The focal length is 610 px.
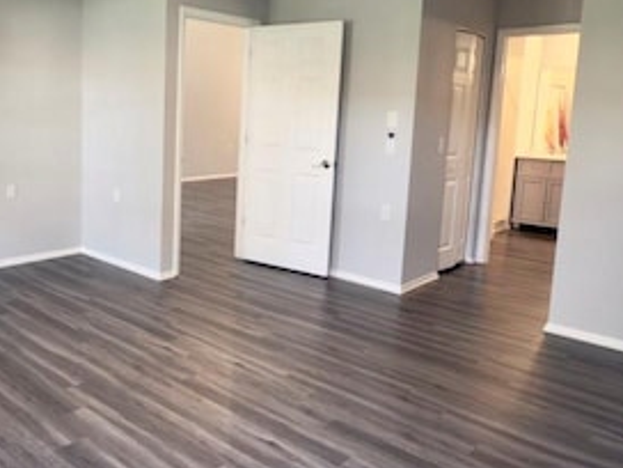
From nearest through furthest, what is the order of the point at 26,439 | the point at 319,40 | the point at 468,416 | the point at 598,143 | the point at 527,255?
1. the point at 26,439
2. the point at 468,416
3. the point at 598,143
4. the point at 319,40
5. the point at 527,255

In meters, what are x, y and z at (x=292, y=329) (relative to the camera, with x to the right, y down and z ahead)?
(-0.17, 0.59, 4.04)

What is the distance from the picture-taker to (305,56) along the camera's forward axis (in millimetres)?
5013

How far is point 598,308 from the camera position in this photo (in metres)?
4.26

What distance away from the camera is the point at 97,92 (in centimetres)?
501

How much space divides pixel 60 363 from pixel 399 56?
323 cm

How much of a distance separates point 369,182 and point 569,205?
1376mm

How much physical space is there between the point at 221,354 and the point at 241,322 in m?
0.55

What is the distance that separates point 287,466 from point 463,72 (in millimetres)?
3869

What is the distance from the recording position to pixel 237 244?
18.5 ft

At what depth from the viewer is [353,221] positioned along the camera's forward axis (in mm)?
5130

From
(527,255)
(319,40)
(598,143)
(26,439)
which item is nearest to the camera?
(26,439)

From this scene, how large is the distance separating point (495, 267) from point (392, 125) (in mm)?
1946

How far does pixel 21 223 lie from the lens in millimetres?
4859

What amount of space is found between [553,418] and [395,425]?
0.78 meters

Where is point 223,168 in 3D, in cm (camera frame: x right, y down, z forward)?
(-159, -115, 1046)

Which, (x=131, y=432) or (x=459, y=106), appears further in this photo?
(x=459, y=106)

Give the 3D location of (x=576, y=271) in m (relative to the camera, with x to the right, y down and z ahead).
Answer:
(1.56, 0.21, 4.29)

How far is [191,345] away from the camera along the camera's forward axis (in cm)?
362

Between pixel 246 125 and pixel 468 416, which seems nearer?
pixel 468 416

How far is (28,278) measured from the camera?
4.53 meters

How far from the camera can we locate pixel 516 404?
11.0 ft
